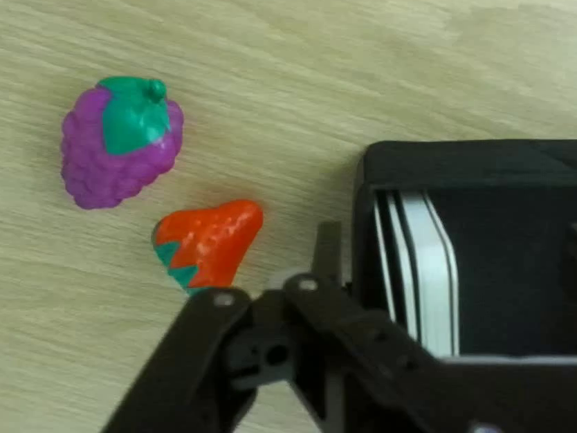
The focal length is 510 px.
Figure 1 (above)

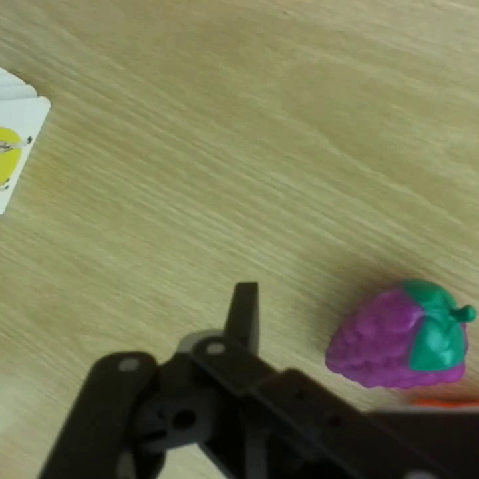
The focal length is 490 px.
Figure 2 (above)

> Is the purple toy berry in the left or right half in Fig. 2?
right
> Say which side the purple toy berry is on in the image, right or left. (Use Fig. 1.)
left
